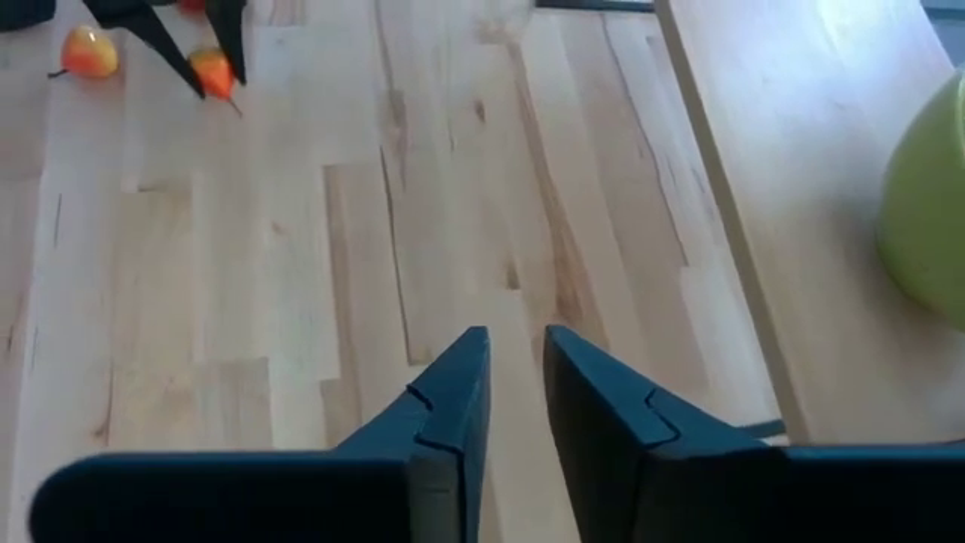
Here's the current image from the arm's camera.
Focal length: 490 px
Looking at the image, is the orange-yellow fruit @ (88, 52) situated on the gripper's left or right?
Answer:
left
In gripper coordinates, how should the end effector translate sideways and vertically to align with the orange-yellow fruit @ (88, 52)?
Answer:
27.5 cm to the left, then 7.7 cm up
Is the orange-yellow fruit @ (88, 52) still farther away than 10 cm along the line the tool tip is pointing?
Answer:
yes
